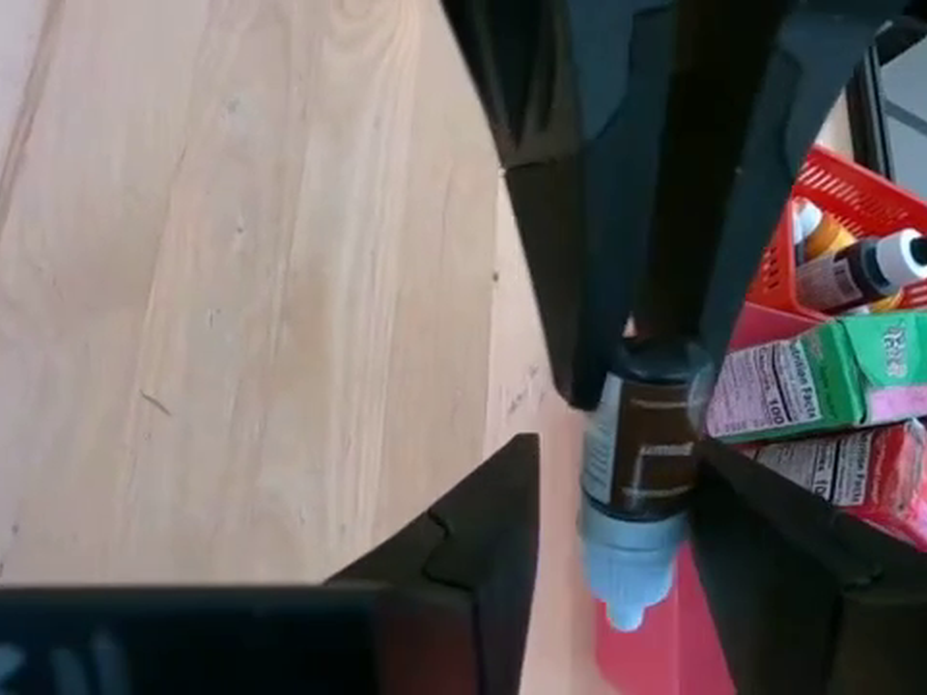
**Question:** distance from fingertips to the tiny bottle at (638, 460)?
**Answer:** 2.1 cm.

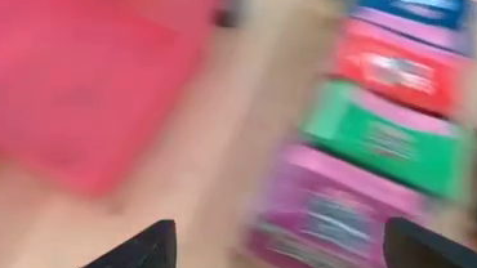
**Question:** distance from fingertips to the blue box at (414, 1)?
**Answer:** 19.4 cm.

